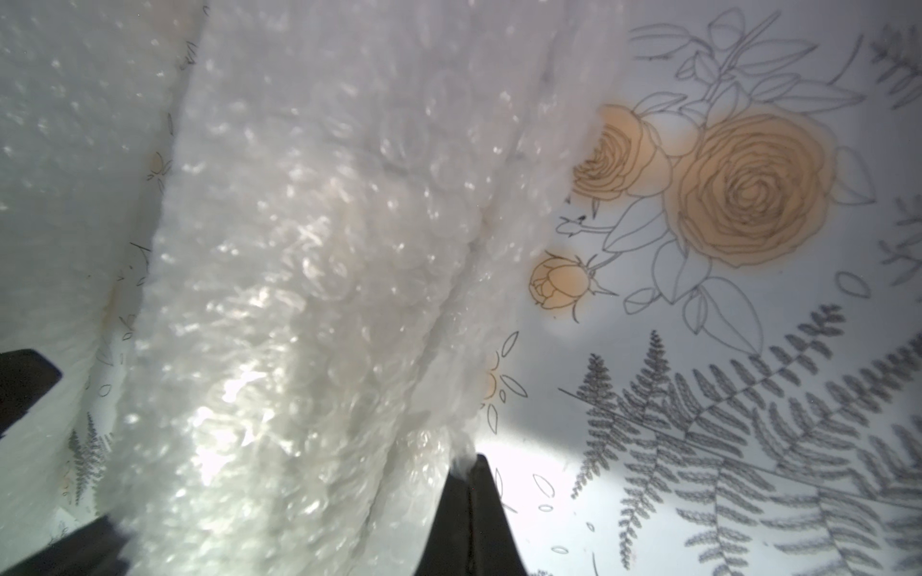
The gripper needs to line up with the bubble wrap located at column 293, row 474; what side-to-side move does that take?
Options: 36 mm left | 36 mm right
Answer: 36 mm left
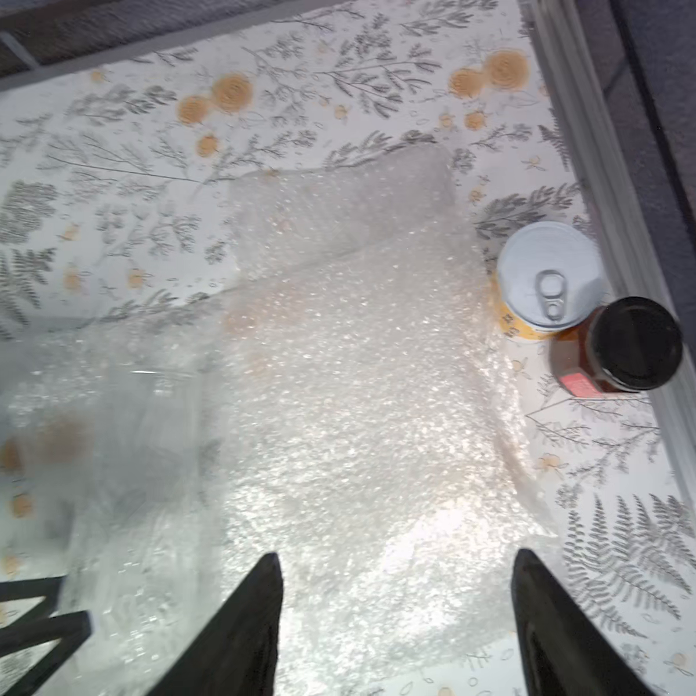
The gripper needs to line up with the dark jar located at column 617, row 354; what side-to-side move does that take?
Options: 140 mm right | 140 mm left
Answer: 140 mm right
